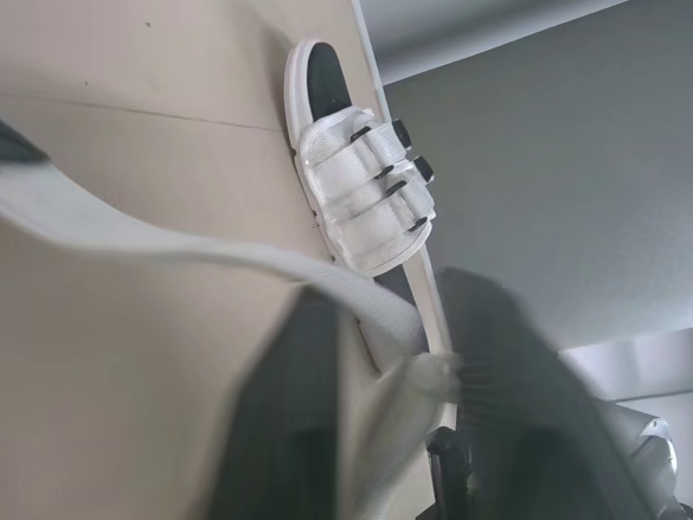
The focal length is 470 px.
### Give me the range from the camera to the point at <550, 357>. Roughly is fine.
0.07 m.

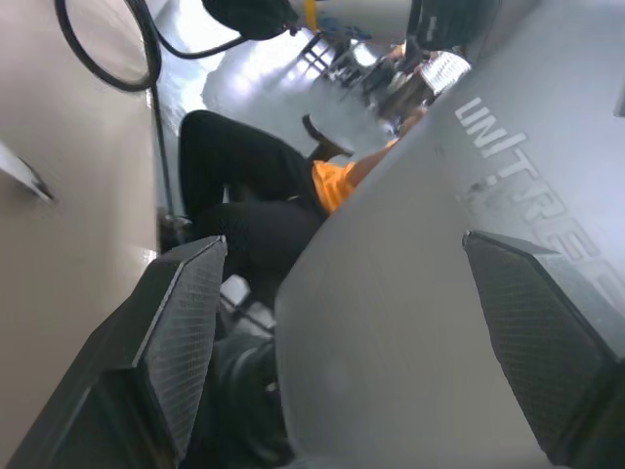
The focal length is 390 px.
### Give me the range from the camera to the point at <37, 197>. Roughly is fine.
0.21 m.

